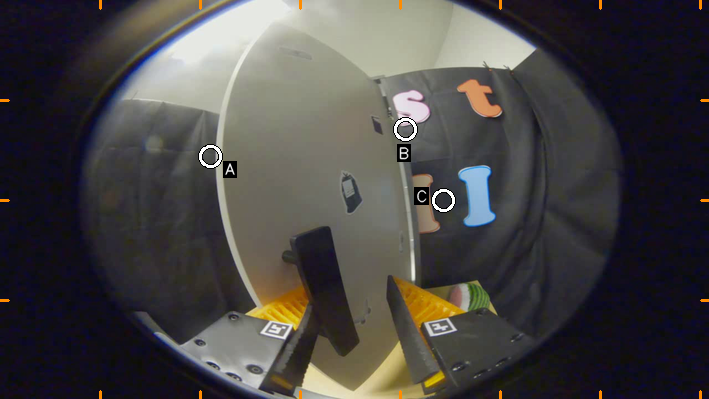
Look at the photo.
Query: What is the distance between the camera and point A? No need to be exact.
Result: Around 29 inches.
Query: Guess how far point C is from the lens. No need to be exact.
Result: Around 32 inches.
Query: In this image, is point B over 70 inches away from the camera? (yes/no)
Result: No.
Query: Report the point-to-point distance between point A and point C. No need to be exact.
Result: Around 51 inches.
